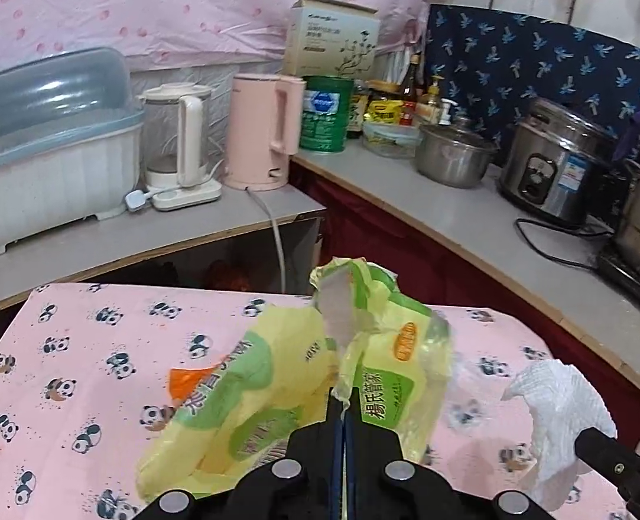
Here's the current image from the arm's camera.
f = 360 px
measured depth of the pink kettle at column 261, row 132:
70 centimeters.
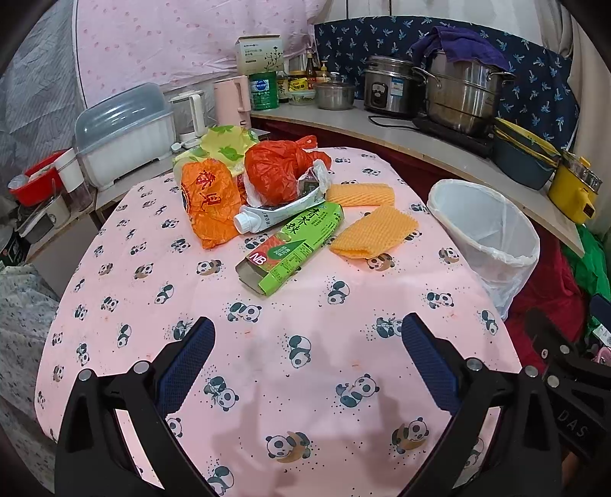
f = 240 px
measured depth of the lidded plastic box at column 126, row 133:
55 centimeters.
